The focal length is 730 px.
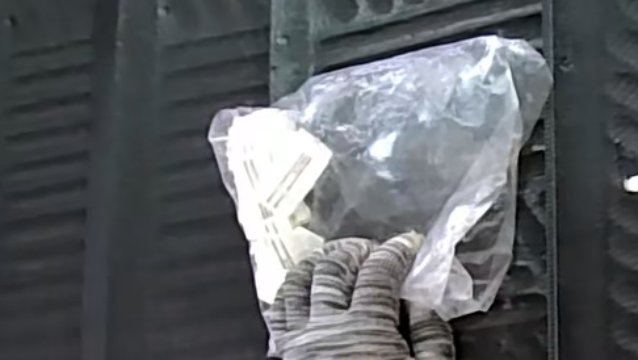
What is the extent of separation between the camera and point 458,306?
384mm

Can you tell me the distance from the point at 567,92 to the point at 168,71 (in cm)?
24.4

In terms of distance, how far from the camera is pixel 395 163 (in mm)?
383

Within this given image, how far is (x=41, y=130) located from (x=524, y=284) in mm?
322

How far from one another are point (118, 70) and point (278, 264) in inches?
6.29

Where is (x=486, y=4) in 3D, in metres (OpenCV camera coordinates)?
(0.095, -0.099, 0.407)

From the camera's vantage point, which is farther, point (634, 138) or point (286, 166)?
point (286, 166)

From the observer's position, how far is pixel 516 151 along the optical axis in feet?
1.274

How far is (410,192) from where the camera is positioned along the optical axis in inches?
16.27

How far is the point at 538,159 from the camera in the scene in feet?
1.286

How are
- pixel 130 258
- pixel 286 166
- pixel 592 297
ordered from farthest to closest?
pixel 130 258 > pixel 286 166 > pixel 592 297

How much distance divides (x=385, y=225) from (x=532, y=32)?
0.447 feet

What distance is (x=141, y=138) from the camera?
47.6cm

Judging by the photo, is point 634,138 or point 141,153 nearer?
point 634,138

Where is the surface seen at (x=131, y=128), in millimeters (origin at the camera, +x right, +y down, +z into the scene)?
(-112, -31, 477)

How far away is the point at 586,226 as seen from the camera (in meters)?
0.362

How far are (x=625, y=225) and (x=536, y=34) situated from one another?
11.6cm

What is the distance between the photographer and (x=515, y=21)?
1.301 feet

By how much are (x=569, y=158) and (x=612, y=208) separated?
0.113ft

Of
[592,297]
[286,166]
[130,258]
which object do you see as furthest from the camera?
[130,258]

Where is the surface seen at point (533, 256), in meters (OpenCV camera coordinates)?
(0.117, 0.042, 0.386)

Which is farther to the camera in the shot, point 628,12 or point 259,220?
point 259,220

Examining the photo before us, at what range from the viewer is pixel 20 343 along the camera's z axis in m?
0.515
